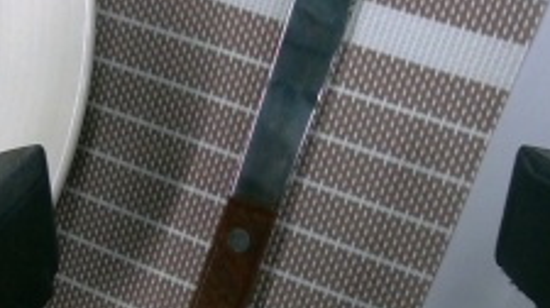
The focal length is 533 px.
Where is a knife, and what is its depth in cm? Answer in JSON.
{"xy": [259, 204], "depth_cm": 14.3}
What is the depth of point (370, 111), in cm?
13.8
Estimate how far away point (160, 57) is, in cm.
14.7
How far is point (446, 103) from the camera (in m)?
0.134
